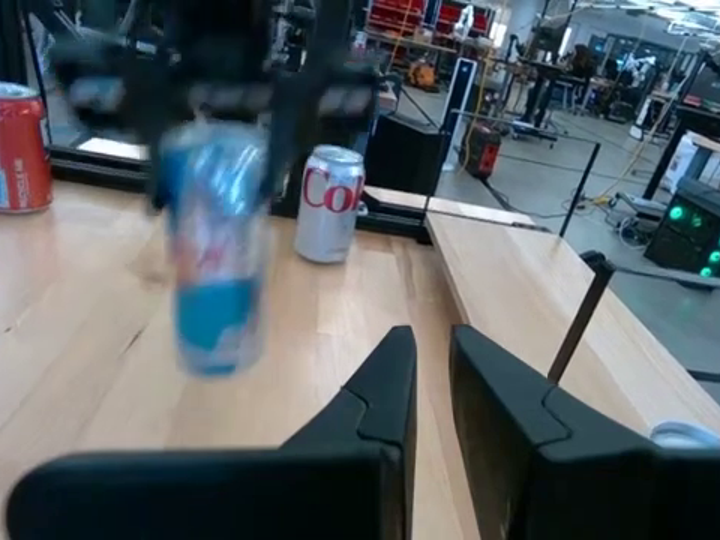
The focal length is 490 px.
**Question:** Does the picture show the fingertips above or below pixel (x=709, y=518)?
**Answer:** In the picture, the fingertips are above pixel (x=709, y=518).

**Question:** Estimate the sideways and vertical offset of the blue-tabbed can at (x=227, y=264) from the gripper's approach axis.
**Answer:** Move 3.4 inches left and 1.2 inches down.

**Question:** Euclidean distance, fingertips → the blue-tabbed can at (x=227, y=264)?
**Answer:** I estimate 6.5 inches.

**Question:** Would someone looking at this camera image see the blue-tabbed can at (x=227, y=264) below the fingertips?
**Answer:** No.

